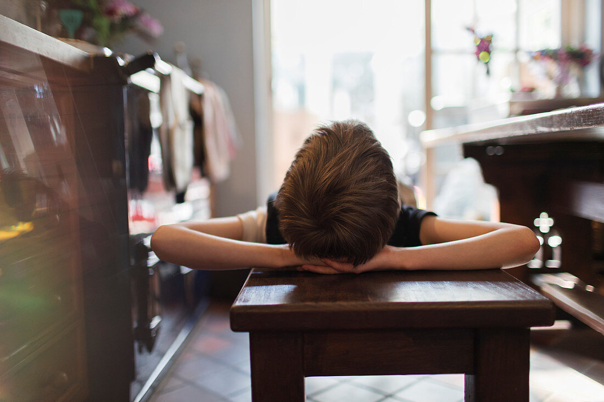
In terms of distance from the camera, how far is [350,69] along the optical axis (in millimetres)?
3254

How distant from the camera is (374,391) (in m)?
1.40

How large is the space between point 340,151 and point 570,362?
1.34 m

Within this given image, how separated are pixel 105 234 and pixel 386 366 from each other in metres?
0.83

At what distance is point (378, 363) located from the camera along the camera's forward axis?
0.70 meters

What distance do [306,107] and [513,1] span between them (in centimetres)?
160

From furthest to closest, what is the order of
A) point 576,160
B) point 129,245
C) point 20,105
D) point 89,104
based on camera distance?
point 576,160 > point 129,245 > point 89,104 > point 20,105

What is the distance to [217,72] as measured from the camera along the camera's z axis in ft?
9.39

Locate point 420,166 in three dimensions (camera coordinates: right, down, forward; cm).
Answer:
(88, -26, 329)

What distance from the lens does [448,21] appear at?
307 cm

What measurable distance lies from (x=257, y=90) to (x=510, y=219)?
1796 millimetres

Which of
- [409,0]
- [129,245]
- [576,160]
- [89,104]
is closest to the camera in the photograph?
[89,104]

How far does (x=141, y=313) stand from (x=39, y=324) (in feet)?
1.61

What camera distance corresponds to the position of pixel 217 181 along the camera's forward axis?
2.85 meters

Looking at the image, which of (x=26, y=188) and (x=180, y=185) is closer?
(x=26, y=188)

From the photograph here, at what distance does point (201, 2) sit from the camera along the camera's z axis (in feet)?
9.26

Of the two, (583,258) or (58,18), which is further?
(583,258)

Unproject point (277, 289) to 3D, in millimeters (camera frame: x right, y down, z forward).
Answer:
(-41, 149, 740)

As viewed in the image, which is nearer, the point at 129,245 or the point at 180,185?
the point at 129,245

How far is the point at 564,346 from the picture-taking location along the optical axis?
169cm

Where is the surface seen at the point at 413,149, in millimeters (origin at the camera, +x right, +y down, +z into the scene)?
(842, -387, 3344)

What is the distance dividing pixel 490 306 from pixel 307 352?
28 centimetres

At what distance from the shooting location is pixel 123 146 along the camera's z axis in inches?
50.1
